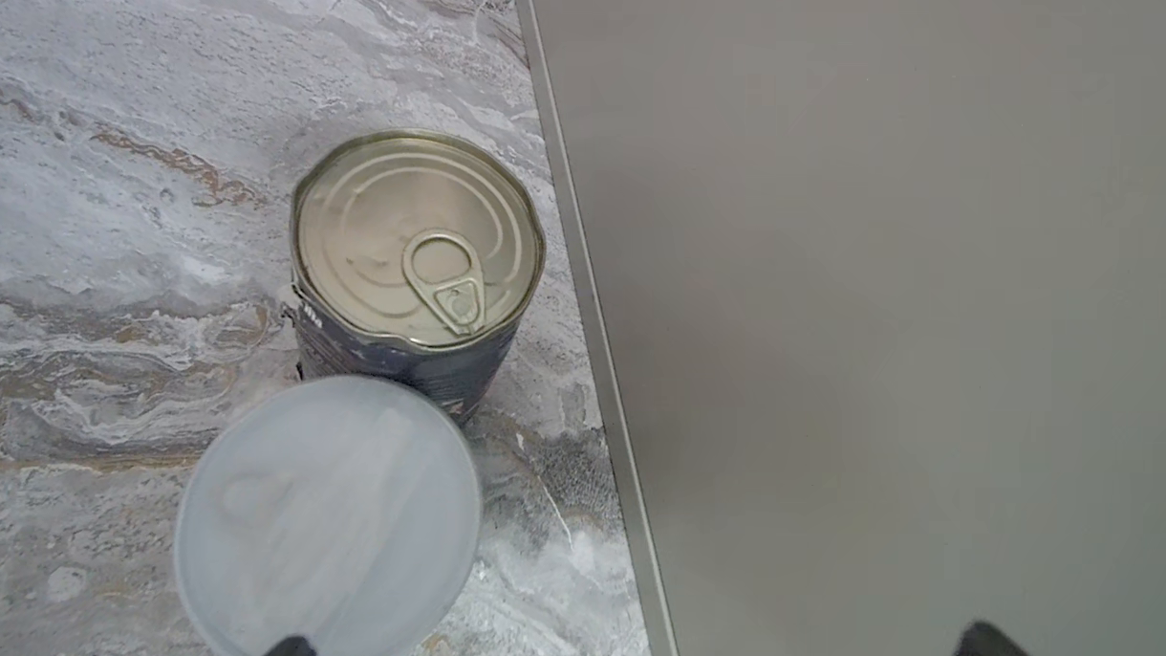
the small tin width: 0.069 m
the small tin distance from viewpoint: 0.197 m
